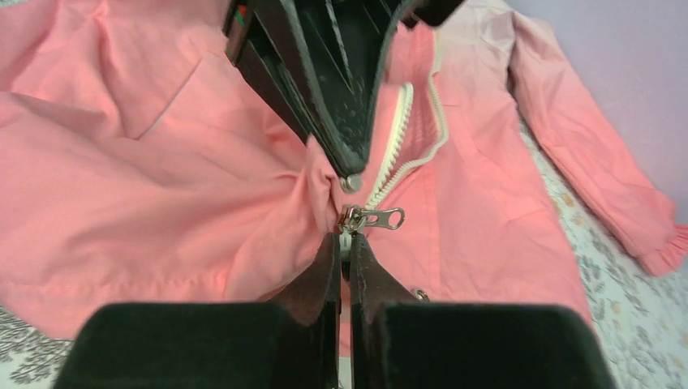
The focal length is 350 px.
Measured from the camera, the metal slider at (355, 217) is 14.6 centimeters away.
The surface at (336, 265) and the metal slider at (355, 217) sit about 4.1 centimeters from each other.
Relative to the camera, the surface at (555, 284) sits at a depth of 29.0 centimeters.
The actual distance between the surface at (251, 286) and the surface at (653, 197) is close to 51.8 centimeters.
A string stretched from the surface at (555, 284) to the surface at (68, 72) would measure 38.2 centimeters.
For the surface at (625, 279) versus the surface at (251, 286), the deeper object is the surface at (625, 279).
The straight-line distance between the surface at (174, 117) and the surface at (625, 279) is 48.3 centimeters.
